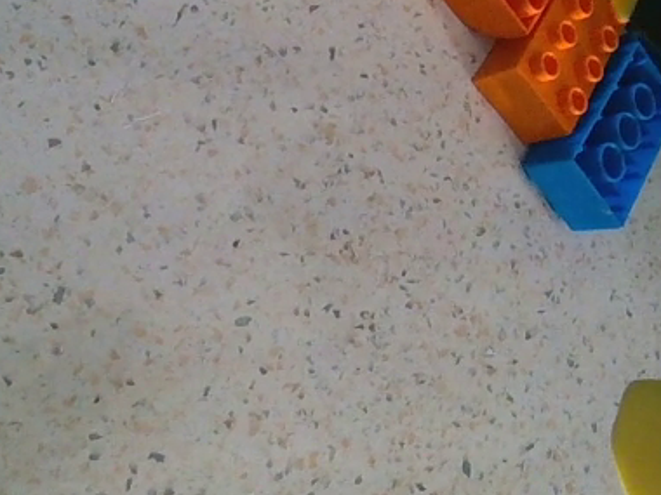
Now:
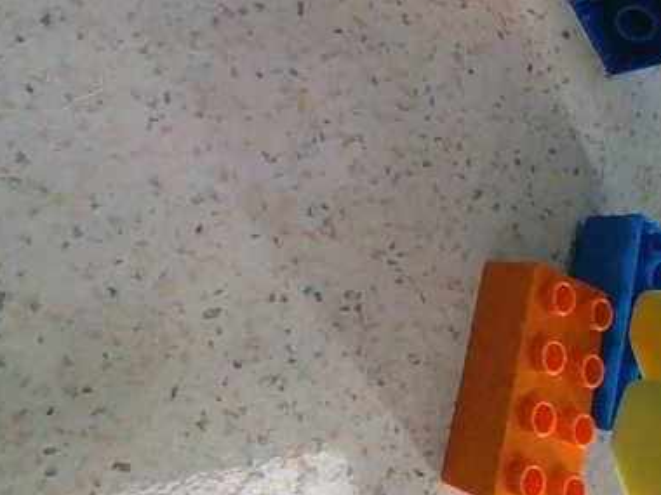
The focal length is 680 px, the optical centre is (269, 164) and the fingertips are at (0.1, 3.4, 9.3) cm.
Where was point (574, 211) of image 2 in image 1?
[567, 253]
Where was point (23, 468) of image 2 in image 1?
[70, 450]
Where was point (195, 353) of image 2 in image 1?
[227, 357]
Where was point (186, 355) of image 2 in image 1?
[219, 358]
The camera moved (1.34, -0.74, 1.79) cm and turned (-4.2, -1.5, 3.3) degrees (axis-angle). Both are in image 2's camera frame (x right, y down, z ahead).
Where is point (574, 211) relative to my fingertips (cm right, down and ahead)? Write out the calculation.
Same point in image 1: (567, 253)
Lens distortion: small
With the camera's turn undone = (567, 253) rotated by (4.2, 1.5, -3.3) degrees = (590, 186)
Shift in y = 186 - 211 = -25 px
Pixels from centre = 186 - 164 = 22 px
Depth = (focal length × move down - pixels from centre × move ahead) / shift = (680 × (-0.74) - 22 × 1.79) / (-25) = (-503.2 - 39.38) / (-25) = -542.58 / (-25) = 21.7 cm
Right of the camera = (x - centre x) × depth / focal length = (574 - 269) × 21.7 / 680 = 9.7 cm
Down from the camera = (y - centre y) × depth / focal length = (211 - 164) × 21.7 / 680 = 1.5 cm
From the fingertips = (right, down, depth) - fingertips = (9.7, 1.5, 21.7) - (0.1, 3.4, 9.3) = (9.6, -1.9, 12.4) cm
Between the fingers? no
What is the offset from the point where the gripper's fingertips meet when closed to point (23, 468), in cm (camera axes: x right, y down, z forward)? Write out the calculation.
Same point in image 1: (70, 450)
Lens distortion: small
With the camera's turn undone = (70, 450) rotated by (4.2, 1.5, -3.3) degrees = (109, 401)
Shift in x = 109 - 23 = 86 px
Pixels from centre = 109 - 269 = -160 px
Depth = (focal length × move right - pixels from centre × move ahead) / shift = (680 × 1.34 - (-160) × 1.79) / 86 = (911.2 - (-286.4)) / 86 = 1197.6 / 86 = 13.9 cm
Right of the camera = (x - centre x) × depth / focal length = (23 - 269) × 13.9 / 680 = -5.0 cm
Down from the camera = (y - centre y) × depth / focal length = (468 - 164) × 13.9 / 680 = 6.2 cm
From the fingertips = (right, down, depth) - fingertips = (-5.0, 6.2, 13.9) - (0.1, 3.4, 9.3) = (-5.1, 2.8, 4.6) cm
Between the fingers? no
